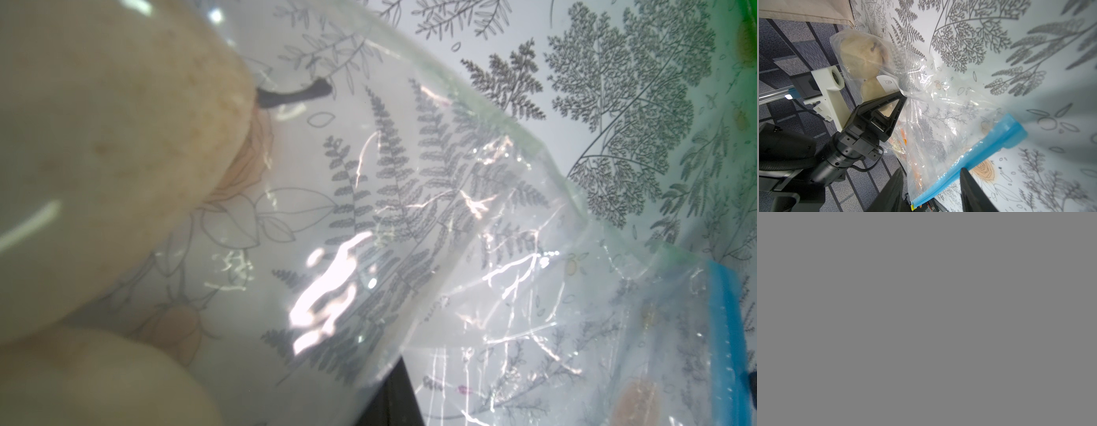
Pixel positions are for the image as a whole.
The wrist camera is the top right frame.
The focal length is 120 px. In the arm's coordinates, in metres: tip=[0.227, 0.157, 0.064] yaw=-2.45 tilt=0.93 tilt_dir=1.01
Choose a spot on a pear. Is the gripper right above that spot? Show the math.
Pear: pixel (859, 55)
Spot straight below the gripper: (974, 136)
Offset right in the image ~ -0.219 m
Offset up in the image ~ 0.026 m
Image right, in the arm's axes = (cos(yaw), sin(yaw)) = (cos(-2.45), sin(-2.45)) = (-0.770, -0.638)
Image up, in the arm's axes = (-sin(yaw), cos(yaw)) = (0.638, -0.770)
Move = offset right * image right + offset up * image up = -0.219 * (-0.770, -0.638) + 0.026 * (0.638, -0.770) = (0.185, 0.120) m
Goal = tip + move = (0.227, 0.157) + (0.185, 0.120) = (0.412, 0.277) m
Distance to move = sqrt(0.185**2 + 0.120**2) = 0.221 m
Lined up (within 0.02 m)? 0.221 >= 0.02, so no
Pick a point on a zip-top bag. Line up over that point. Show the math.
Zip-top bag: pixel (942, 119)
Spot straight below the gripper: (974, 136)
Offset right in the image ~ -0.046 m
Offset up in the image ~ -0.015 m, after correcting for the viewing angle (in raw pixels, the point is above the landing spot)
Image right, in the arm's axes = (cos(yaw), sin(yaw)) = (cos(-2.45), sin(-2.45)) = (-0.770, -0.638)
Image up, in the arm's axes = (-sin(yaw), cos(yaw)) = (0.638, -0.770)
Move = offset right * image right + offset up * image up = -0.046 * (-0.770, -0.638) + (-0.015) * (0.638, -0.770) = (0.026, 0.041) m
Goal = tip + move = (0.227, 0.157) + (0.026, 0.041) = (0.253, 0.198) m
Distance to move = sqrt(0.026**2 + 0.041**2) = 0.049 m
Lined up already (within 0.02 m)? 0.049 >= 0.02, so no
